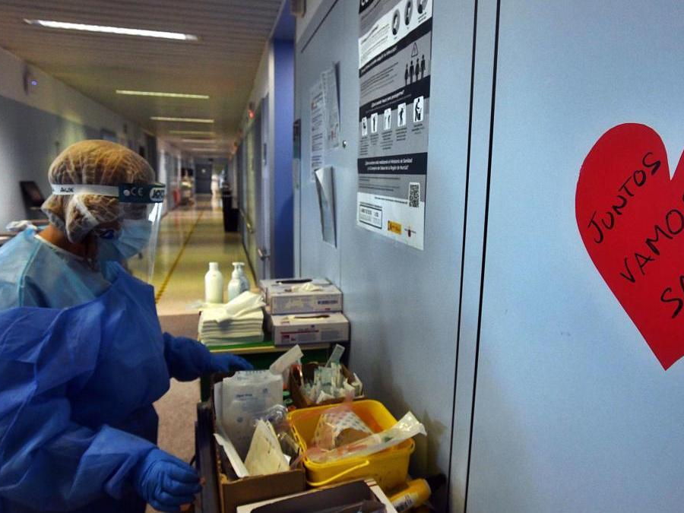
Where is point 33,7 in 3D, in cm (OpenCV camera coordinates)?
(-222, -180, 370)

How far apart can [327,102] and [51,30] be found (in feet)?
11.2

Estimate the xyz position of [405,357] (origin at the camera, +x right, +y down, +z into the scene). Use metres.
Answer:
(0.19, 0.30, 1.44)

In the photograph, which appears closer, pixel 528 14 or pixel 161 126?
pixel 528 14

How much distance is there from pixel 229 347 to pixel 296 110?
5.60 ft

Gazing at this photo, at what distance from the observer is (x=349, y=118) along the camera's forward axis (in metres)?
1.87

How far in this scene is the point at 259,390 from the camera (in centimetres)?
133

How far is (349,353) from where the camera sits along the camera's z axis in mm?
2086

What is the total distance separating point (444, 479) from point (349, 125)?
4.15 ft

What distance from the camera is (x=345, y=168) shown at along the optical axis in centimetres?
195

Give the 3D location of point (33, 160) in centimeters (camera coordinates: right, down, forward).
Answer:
(-342, -107, 568)

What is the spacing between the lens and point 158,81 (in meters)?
6.43

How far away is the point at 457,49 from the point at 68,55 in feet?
17.7

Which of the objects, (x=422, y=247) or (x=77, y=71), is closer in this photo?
(x=422, y=247)

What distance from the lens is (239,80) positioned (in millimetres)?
6136

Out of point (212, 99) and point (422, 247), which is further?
point (212, 99)

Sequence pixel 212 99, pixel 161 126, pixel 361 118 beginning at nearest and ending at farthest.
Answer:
1. pixel 361 118
2. pixel 212 99
3. pixel 161 126

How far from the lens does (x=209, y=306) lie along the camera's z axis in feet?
7.60

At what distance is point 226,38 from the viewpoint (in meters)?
4.28

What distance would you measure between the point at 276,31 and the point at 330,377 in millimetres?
3081

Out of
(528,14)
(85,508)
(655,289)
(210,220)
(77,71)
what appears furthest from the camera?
(210,220)

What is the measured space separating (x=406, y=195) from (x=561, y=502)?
0.82 m

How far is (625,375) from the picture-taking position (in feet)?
2.01
